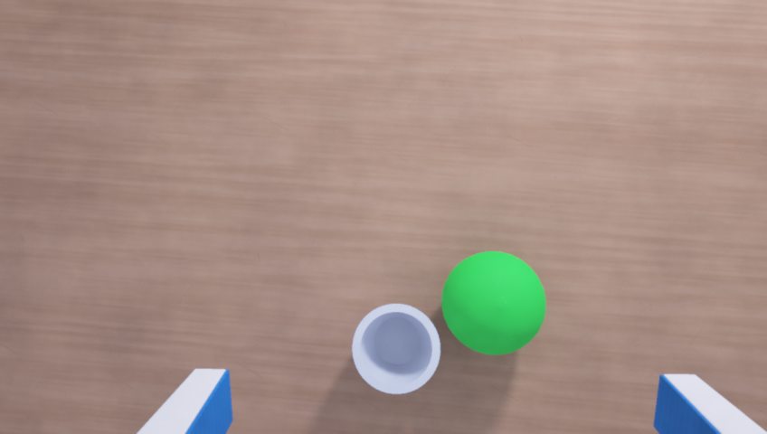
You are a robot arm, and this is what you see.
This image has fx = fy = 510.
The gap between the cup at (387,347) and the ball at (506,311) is 0.009 m.
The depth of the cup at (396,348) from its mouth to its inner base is 0.043 m.
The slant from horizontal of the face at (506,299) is 8 degrees.
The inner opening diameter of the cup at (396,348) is 0.045 m.
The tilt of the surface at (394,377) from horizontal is 83 degrees.
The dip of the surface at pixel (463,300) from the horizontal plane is 41 degrees.
